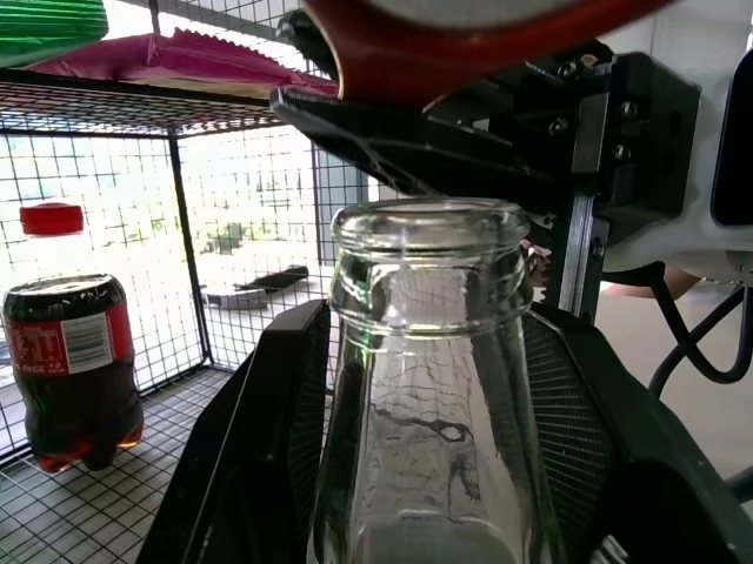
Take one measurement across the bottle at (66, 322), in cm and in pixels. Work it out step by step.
Actual size ≈ 15.7 cm
Opposite edges: (49, 204), (87, 466)
Apparent size = √((87 − 49)² + (466 − 204)²) = 265 px
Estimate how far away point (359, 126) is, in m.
0.086
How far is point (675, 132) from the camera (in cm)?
10.9
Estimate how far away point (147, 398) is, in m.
0.363
